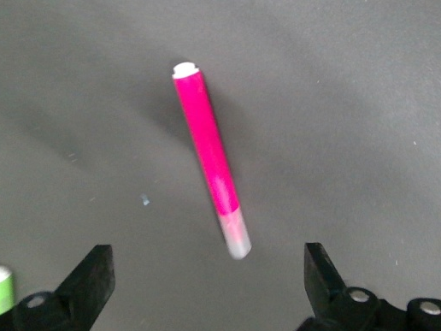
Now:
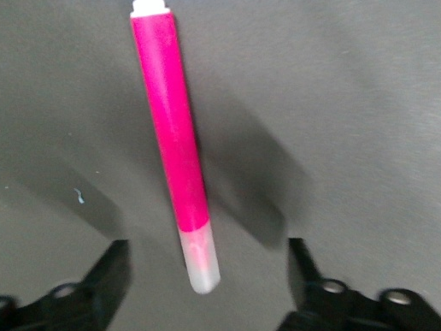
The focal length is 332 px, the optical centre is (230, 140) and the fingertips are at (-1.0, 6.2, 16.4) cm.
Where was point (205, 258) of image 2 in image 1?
[239, 233]
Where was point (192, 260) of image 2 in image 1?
[229, 235]
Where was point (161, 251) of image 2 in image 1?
[205, 231]
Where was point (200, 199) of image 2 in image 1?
[232, 191]
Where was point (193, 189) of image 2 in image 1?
[226, 184]
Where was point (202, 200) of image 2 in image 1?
[234, 191]
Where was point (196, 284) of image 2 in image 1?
[233, 253]
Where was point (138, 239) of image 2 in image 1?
[188, 225]
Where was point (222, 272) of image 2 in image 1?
[254, 242]
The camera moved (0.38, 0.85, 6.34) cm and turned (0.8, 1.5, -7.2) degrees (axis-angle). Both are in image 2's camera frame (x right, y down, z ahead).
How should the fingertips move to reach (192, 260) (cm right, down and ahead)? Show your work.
Same point in image 1: (229, 235)
Lens distortion: small
Without the rotation = (229, 235) rotated by (-0.8, -1.5, 7.2) degrees = (208, 239)
Parallax in y = 239 - 260 = -21 px
Pixels from centre = 239 - 140 = 99 px
Depth = (focal length * move down - pixels from centre * move ahead) / parallax = (332 * 0.85 - 99 * 6.34) / (-21) = (282.2 - 627.66) / (-21) = -345.46 / (-21) = 16.5 cm
Right of the camera = (x - centre x) * depth / focal length = (192 - 230) * 16.5 / 332 = -1.9 cm
Down from the camera = (y - centre y) * depth / focal length = (260 - 140) * 16.5 / 332 = 6.0 cm
Offset = (right, down, depth) - fingertips = (-1.9, 6.0, 16.5) - (-1.0, 6.2, 16.4) = (-0.9, -0.2, 0.1) cm
Between the fingers? yes
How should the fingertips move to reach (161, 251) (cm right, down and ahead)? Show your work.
Same point in image 1: (205, 231)
Lens distortion: small
Without the rotation = (205, 231) rotated by (-0.8, -1.5, 7.2) degrees = (185, 232)
Parallax in x = 185 - 161 = 24 px
Pixels from centre = 185 - 230 = -45 px
Depth = (focal length * move right - pixels from centre * move ahead) / parallax = (332 * 0.38 - (-45) * 6.34) / 24 = (126.16 - (-285.3)) / 24 = 411.46 / 24 = 17.1 cm
Right of the camera = (x - centre x) * depth / focal length = (161 - 230) * 17.1 / 332 = -3.6 cm
Down from the camera = (y - centre y) * depth / focal length = (251 - 140) * 17.1 / 332 = 5.7 cm
Offset = (right, down, depth) - fingertips = (-3.6, 5.7, 17.1) - (-1.0, 6.2, 16.4) = (-2.6, -0.5, 0.7) cm
Between the fingers? maybe
